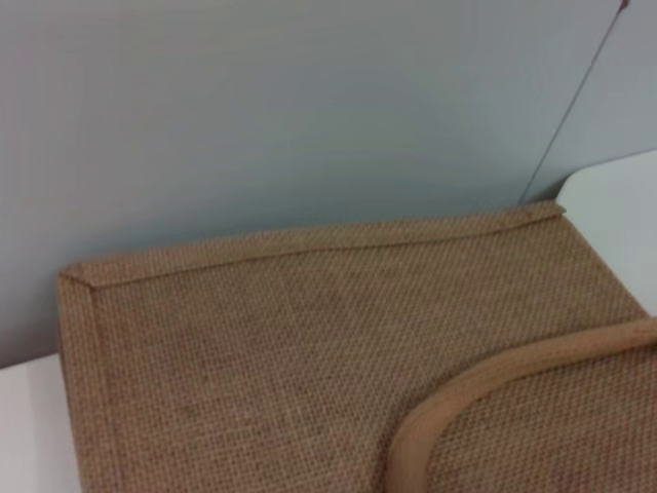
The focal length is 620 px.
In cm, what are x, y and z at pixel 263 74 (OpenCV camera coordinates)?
(-2.3, -6.8, 24.3)

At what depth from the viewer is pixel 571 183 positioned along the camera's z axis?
1.266 feet

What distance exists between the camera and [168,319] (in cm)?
25.4

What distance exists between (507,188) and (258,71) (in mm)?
195

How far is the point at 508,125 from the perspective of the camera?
0.333 meters

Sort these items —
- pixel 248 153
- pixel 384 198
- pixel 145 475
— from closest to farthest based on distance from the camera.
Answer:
1. pixel 145 475
2. pixel 248 153
3. pixel 384 198

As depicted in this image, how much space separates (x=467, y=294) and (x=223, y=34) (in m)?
0.157

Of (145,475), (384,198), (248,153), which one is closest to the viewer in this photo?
(145,475)

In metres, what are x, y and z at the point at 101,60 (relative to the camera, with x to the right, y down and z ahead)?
(-0.074, -0.064, 0.213)

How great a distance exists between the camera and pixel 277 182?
29.0 centimetres

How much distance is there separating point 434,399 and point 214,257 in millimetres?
110

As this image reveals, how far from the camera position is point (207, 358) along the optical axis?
0.809 feet

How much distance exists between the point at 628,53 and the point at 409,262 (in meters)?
0.166

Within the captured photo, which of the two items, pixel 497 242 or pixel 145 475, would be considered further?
pixel 497 242

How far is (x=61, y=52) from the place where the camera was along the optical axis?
0.675ft

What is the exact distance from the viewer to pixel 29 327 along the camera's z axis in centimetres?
29.2

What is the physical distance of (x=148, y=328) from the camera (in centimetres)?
25.1

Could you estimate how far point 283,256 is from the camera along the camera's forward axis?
28.0cm

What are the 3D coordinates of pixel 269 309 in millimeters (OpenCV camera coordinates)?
(-22, 26, 264)

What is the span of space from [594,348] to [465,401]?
64 millimetres

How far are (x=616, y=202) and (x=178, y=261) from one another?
26.6 centimetres

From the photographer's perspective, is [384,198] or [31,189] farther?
[384,198]
